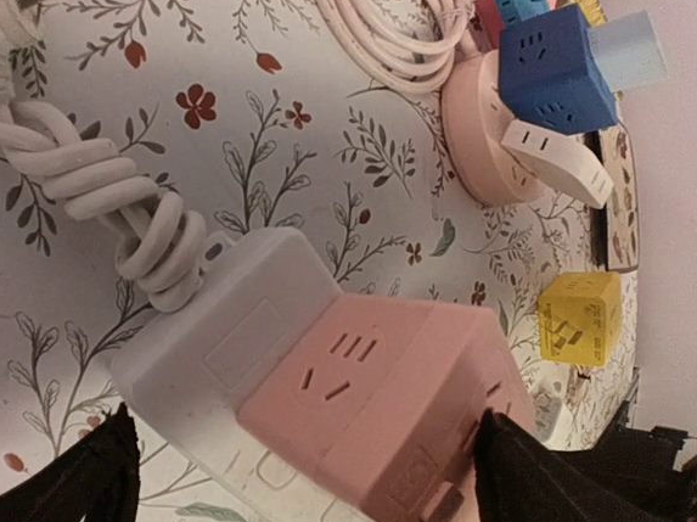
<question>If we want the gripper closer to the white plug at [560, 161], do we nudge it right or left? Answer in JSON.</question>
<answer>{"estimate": "right"}</answer>
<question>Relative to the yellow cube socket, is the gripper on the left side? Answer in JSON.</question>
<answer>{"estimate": true}</answer>
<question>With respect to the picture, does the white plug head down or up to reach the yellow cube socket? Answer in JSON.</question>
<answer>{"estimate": "down"}</answer>
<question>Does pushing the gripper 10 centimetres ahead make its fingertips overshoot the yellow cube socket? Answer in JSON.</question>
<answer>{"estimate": false}</answer>
